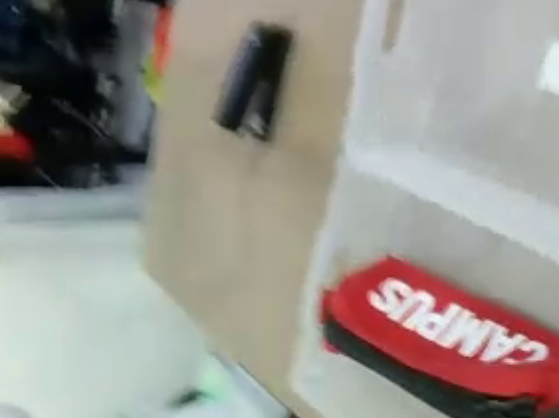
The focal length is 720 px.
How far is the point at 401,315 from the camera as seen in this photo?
546mm

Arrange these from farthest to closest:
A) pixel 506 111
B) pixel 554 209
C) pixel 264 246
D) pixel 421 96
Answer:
pixel 264 246
pixel 421 96
pixel 506 111
pixel 554 209

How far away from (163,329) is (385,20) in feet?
6.03

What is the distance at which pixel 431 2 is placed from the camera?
0.55 meters

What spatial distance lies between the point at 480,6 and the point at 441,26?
0.04 metres

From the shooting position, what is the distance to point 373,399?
1.996 feet

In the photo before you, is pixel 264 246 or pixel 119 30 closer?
pixel 264 246

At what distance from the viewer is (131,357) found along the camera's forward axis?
2188 millimetres

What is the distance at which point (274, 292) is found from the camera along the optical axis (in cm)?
75.6

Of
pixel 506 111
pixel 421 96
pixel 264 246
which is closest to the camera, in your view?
pixel 506 111

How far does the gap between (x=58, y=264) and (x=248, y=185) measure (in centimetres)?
128.8

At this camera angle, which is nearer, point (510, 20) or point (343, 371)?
point (510, 20)

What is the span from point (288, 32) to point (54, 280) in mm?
1416

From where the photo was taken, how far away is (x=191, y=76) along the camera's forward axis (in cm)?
87.4

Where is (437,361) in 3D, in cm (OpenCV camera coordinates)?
(10.9, 10.4, 47.8)

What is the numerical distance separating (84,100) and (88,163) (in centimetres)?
61.3

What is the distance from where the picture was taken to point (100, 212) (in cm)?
229.2

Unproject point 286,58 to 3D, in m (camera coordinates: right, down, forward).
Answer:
(0.008, -0.155, 0.726)

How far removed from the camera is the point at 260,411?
3.269ft

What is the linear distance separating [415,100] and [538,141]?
0.11 m

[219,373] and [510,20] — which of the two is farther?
[219,373]

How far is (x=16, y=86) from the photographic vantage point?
6.158ft

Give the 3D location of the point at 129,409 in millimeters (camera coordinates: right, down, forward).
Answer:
(-486, 654, 2248)
